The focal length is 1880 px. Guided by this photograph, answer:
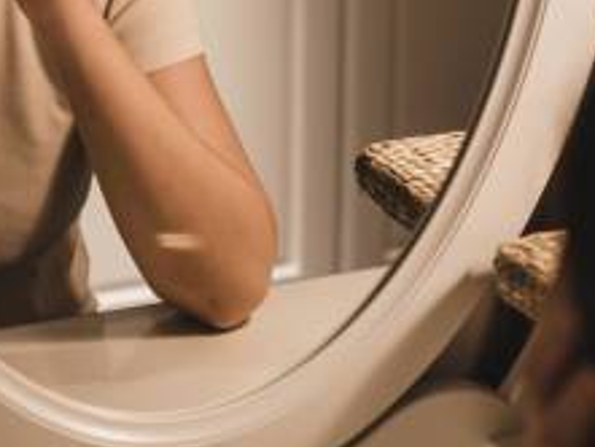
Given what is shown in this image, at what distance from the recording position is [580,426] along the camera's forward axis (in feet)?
1.66

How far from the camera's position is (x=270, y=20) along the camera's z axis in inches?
32.9

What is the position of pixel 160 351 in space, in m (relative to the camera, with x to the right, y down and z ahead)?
(-0.06, 0.06, 0.86)

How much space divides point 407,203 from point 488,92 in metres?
0.07

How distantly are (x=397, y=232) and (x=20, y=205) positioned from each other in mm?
188

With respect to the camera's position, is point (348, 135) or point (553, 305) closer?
point (553, 305)

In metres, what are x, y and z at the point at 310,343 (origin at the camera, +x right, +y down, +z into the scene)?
(0.01, 0.06, 0.89)

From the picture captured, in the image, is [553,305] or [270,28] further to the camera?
[270,28]

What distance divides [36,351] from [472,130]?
0.23 metres

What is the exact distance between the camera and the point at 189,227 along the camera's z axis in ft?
2.80

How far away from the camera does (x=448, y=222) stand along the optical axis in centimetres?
91

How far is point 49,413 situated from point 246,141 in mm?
146

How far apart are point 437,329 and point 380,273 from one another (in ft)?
0.15

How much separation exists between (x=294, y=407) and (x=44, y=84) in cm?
20

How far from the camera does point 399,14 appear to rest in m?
0.86

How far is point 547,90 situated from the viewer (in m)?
0.90

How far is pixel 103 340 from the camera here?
0.85m

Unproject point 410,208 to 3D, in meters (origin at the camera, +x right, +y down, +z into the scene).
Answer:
(0.05, -0.01, 0.90)

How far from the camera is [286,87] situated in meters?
0.85

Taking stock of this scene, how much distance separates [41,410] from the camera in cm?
83
